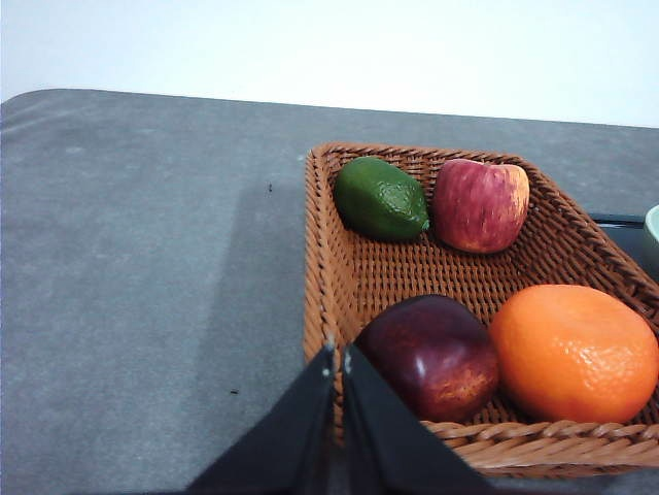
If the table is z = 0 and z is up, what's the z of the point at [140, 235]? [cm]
roughly 0.0 cm
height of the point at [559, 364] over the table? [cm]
roughly 6.1 cm
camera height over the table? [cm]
roughly 21.0 cm
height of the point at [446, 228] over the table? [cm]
roughly 3.7 cm
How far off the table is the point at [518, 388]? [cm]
roughly 4.0 cm
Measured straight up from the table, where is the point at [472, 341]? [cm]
roughly 6.7 cm
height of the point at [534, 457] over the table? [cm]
roughly 6.3 cm
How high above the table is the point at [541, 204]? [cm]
roughly 5.2 cm
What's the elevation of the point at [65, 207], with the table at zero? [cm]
roughly 0.0 cm
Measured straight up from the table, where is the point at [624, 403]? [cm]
roughly 5.3 cm
